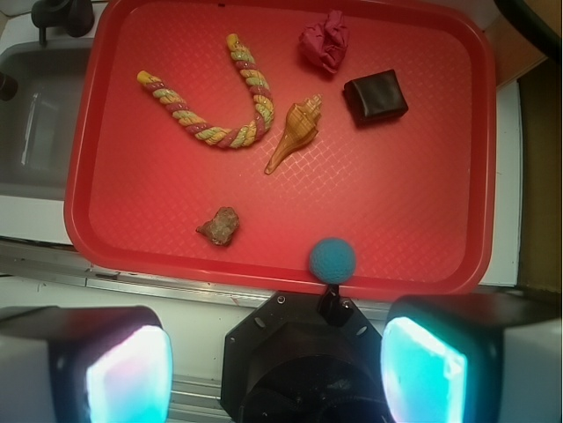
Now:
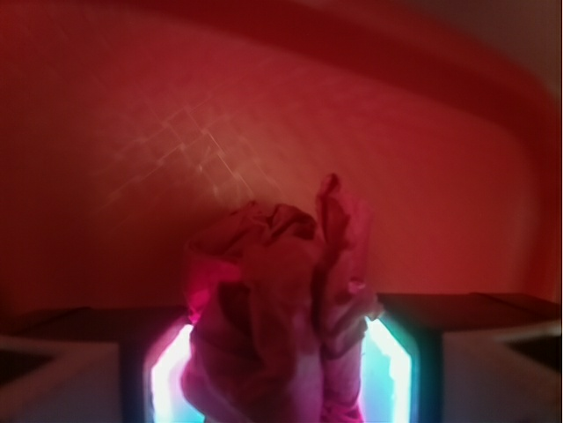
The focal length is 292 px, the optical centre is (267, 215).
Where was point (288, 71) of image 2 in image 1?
[350, 18]
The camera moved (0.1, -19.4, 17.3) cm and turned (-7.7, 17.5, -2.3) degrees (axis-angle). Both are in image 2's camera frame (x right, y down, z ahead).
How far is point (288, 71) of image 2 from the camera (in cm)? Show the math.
Same point in image 1: (350, 18)
Lens distortion: too large to triangulate
Depth: about 10.8 cm
